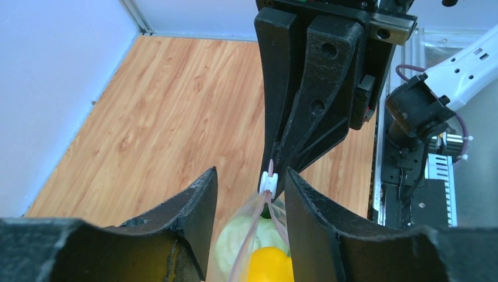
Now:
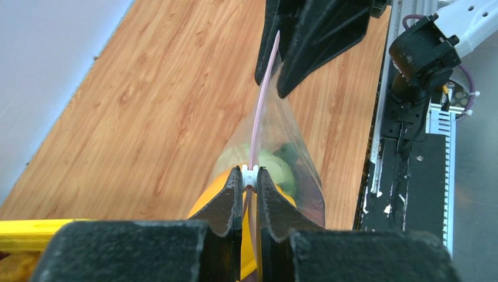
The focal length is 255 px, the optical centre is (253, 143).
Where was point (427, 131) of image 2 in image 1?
[427, 177]
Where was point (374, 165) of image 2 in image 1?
[377, 212]
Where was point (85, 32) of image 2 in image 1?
[84, 78]
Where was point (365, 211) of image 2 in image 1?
hidden
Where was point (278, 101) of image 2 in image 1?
moved
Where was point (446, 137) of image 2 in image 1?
[444, 182]
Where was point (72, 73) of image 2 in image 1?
[70, 119]
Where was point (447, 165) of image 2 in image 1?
[448, 211]
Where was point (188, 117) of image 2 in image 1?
[189, 164]
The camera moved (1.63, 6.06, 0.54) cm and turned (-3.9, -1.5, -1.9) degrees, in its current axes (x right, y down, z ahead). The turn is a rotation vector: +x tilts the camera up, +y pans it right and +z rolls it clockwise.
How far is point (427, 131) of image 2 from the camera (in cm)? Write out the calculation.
Same point in image 1: (427, 177)
Lens distortion: small
Corrected for the turn = (427, 177) rotated by (3.9, 1.5, 1.9) degrees = (435, 166)
Parallax in y = 166 - 131 = 35 px
Pixels from centre = 166 - 143 = 23 px
Depth = (focal length × move down - pixels from centre × move ahead) / parallax = (255 × 6.06 - 23 × 0.54) / 35 = (1545.3 - 12.42) / 35 = 1532.88 / 35 = 43.8 cm
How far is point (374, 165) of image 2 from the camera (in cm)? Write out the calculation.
Same point in image 1: (377, 212)
Lens distortion: small
Corrected for the turn = (377, 212) rotated by (3.9, 1.5, 1.9) degrees = (381, 199)
Parallax in y = 199 - 165 = 34 px
Pixels from centre = 199 - 143 = 56 px
Depth = (focal length × move down - pixels from centre × move ahead) / parallax = (255 × 6.06 - 56 × 0.54) / 34 = (1545.3 - 30.24) / 34 = 1515.06 / 34 = 44.6 cm
